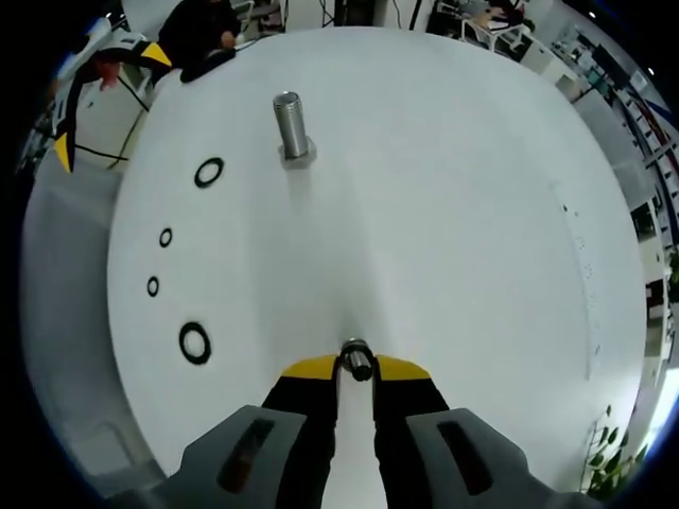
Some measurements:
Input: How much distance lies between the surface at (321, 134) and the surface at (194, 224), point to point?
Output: 143 mm
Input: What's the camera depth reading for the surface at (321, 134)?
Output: 189 mm
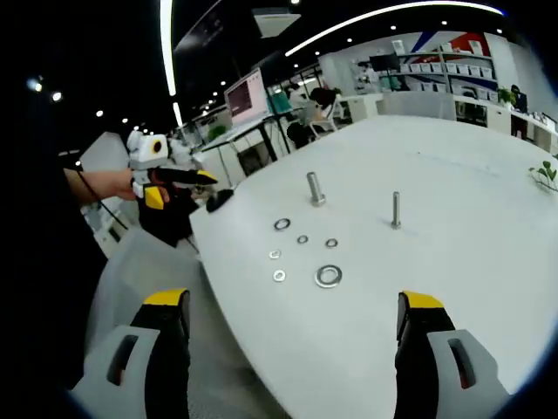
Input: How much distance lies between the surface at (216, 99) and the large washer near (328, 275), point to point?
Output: 4977 mm
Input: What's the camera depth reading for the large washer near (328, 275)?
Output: 228 mm
